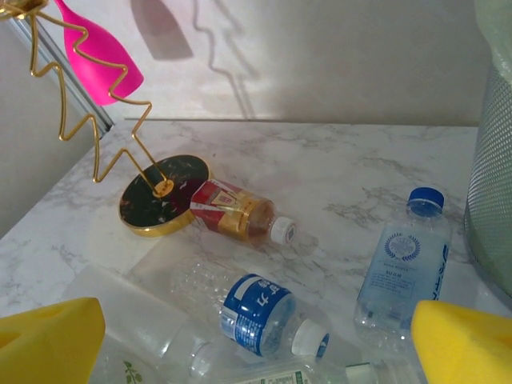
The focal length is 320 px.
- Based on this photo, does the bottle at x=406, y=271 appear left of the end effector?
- Nope
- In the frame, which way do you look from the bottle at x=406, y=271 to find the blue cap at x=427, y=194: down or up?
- Up
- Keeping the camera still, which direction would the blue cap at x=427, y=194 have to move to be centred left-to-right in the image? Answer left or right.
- Left
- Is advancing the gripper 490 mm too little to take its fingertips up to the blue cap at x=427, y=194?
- Nope
